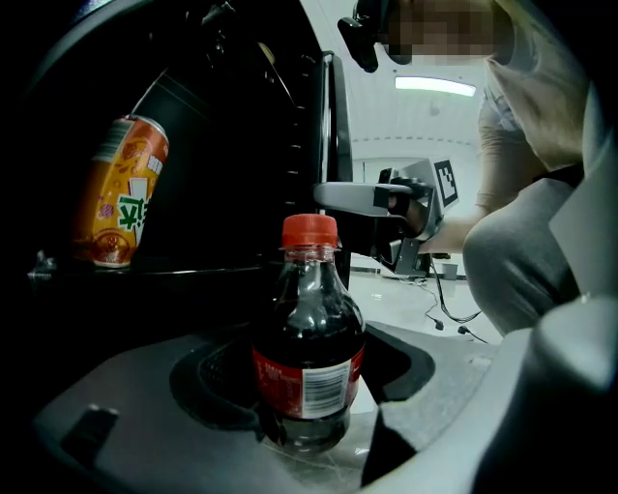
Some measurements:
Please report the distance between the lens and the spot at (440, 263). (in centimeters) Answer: It's about 216.4 centimeters away.
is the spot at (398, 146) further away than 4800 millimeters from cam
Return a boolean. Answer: False
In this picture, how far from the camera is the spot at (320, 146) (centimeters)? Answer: Around 27.9 centimeters.
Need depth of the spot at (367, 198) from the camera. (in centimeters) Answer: Close to 13.1 centimeters.
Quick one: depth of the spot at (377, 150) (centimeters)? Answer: Estimated at 279.1 centimeters.
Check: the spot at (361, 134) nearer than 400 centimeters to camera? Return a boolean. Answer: True
